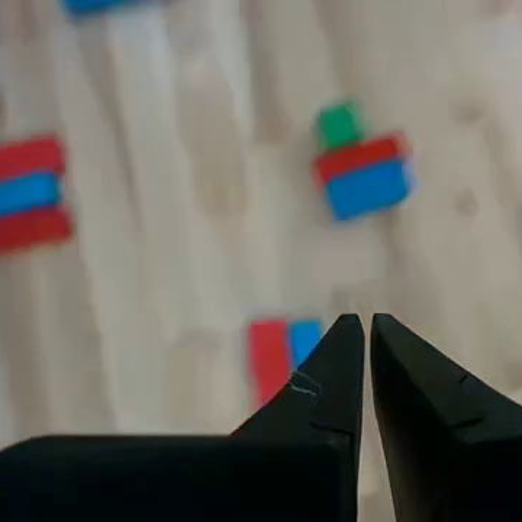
**Question:** If crop_x is updated from the red block at x=2, y=161's center x to the green block at x=340, y=116's center x, does the crop move toward the right or left?
**Answer:** Right.

**Question:** Which side of the frame should the arm head for if it wants to touch the red block at x=2, y=161: left or right?
**Answer:** Left.

**Question:** In the camera image, which way does the gripper travel when it goes straight from the green block at x=340, y=116 over to the blue block at x=28, y=193: right or left?
**Answer:** Left.

**Question:** Would the blue block at x=28, y=193 mostly fit inside a crop of the image's right half?
**Answer:** No.

